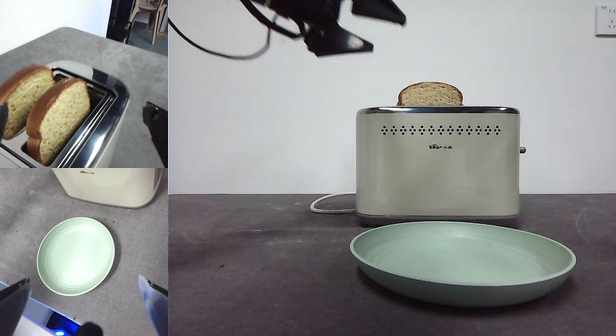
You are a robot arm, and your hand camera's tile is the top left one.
Where is the toaster at 109,95 left-right relative to the gripper fingers, and how far, in centimeters? Use signs: + is left.
-4.8
How far is the bread at 62,117 displaced vertically from the end effector's aim, in the end effector frame, in centimeters? Use signs: + is up.
-6.3
Operator question: is the bread at 62,117 to the gripper's left in this view?
yes
Ignoring left-right and up-down, how far ahead of the fingers along the gripper's axis is the bread at 62,117, in centimeters?
8.3
How far ahead along the tool axis is the toaster at 109,95 from the TCP, in centimeters?
14.8
